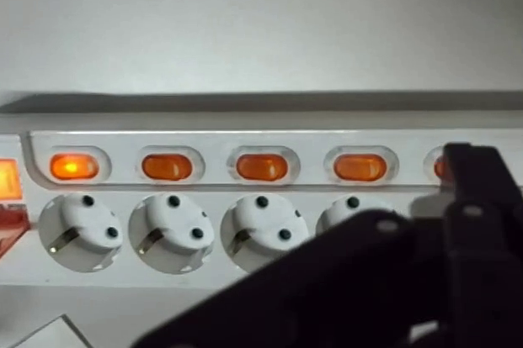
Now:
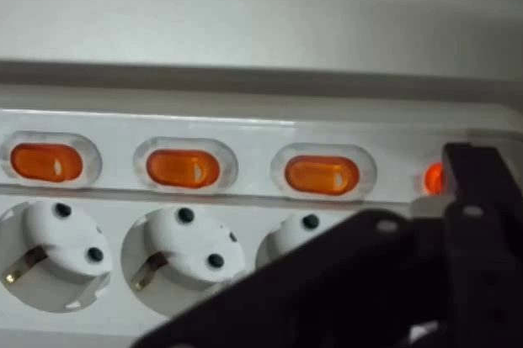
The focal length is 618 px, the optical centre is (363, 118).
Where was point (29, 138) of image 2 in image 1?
[154, 150]
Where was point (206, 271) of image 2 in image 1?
[278, 242]
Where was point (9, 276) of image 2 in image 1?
[141, 250]
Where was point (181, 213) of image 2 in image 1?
[258, 200]
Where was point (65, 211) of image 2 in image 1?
[175, 202]
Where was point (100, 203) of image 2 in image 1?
[204, 194]
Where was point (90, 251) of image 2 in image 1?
[193, 231]
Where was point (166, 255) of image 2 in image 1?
[249, 231]
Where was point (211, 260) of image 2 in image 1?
[282, 234]
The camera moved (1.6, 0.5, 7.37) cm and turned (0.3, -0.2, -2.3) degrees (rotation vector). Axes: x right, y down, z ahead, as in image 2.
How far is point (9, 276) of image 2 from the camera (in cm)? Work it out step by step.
In image 1: (141, 250)
Lens distortion: small
Without the rotation = (141, 250) rotated by (-0.3, 0.2, 2.3) degrees = (138, 244)
Parallax in x = 138 - 9 = 129 px
Pixels from centre = 138 - 363 = -225 px
Depth = (focal length * move right - pixels from centre * move ahead) / parallax = (618 * 1.6 - (-225) * 7.37) / 129 = (988.8 - (-1658.25)) / 129 = 2647.05 / 129 = 20.5 cm
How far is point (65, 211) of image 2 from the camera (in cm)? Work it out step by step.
In image 1: (175, 202)
Lens distortion: small
Without the rotation = (175, 202) rotated by (-0.3, 0.2, 2.3) degrees = (174, 198)
Parallax in x = 174 - 65 = 109 px
Pixels from centre = 174 - 363 = -189 px
Depth = (focal length * move right - pixels from centre * move ahead) / parallax = (618 * 1.6 - (-189) * 7.37) / 109 = (988.8 - (-1392.93)) / 109 = 2381.73 / 109 = 21.9 cm
